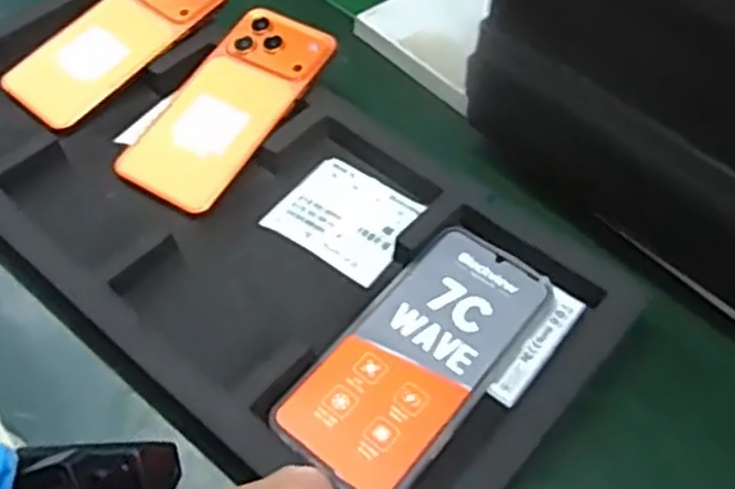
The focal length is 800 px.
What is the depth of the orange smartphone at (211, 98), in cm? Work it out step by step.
Opposite edges: (295, 19), (152, 195)
True size across the line of sight ≈ 15.4 cm
Size in pixels = √((295 − 152)² + (195 − 19)²) = 227 px
Distance = focal length × true size ÷ size in pixels = 800 × 15.4 ÷ 227 = 54.3 cm
